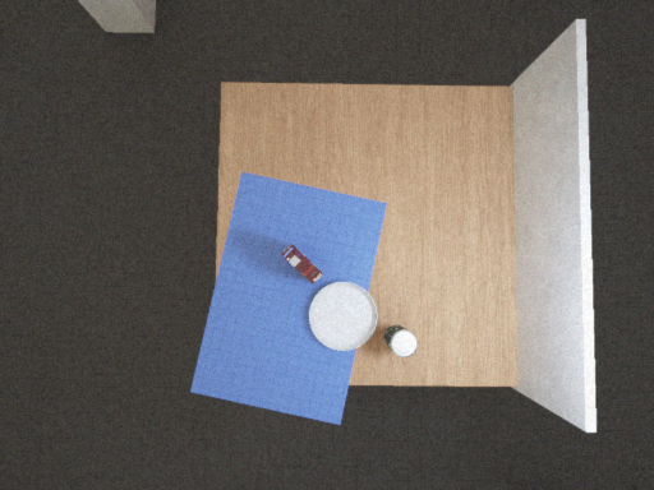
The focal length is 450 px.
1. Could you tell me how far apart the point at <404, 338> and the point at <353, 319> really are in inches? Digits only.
6.6
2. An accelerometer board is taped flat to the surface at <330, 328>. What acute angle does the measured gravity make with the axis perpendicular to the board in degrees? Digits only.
0
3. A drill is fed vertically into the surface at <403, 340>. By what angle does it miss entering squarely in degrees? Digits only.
1
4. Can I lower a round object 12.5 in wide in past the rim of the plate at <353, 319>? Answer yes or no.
no
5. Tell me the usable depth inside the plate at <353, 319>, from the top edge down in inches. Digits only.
0.6
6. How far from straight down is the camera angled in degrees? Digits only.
4
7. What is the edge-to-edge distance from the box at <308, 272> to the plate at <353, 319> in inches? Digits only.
1.0
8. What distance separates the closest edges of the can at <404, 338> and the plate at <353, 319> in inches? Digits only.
1.2
